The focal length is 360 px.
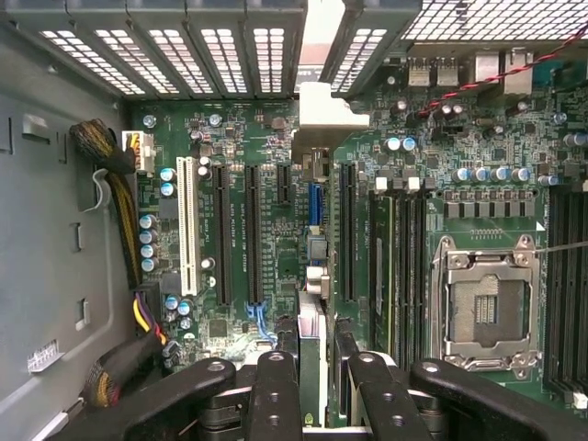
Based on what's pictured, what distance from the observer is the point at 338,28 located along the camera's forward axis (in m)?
0.14

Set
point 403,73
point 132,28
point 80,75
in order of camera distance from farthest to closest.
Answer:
point 403,73
point 80,75
point 132,28

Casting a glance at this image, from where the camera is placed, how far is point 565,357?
24.8cm

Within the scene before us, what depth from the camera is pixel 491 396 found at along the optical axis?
3.45 inches

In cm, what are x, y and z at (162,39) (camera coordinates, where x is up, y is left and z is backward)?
(7.4, 5.2, -14.3)

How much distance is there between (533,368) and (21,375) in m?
0.30

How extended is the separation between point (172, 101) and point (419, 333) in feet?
0.73

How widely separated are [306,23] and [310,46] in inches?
0.84

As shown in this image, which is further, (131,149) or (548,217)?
(548,217)

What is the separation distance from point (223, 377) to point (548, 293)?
0.805ft

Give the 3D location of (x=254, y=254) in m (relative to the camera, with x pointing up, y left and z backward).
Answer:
(-0.019, 0.025, -0.236)

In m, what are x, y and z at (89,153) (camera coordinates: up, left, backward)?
(0.033, 0.093, -0.164)

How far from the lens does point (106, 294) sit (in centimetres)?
20.4

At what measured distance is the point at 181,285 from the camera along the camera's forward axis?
0.731 ft

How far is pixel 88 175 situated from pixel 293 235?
123 millimetres

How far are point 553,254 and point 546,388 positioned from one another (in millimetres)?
96

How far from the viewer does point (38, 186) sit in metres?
0.15

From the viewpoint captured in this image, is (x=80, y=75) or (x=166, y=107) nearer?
(x=80, y=75)

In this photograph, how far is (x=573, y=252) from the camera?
244 mm

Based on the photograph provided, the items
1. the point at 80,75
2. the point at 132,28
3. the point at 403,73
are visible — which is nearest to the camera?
the point at 132,28

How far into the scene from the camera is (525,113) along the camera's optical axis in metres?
0.24

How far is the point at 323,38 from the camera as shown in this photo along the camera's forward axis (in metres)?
0.15

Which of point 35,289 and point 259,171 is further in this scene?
point 259,171
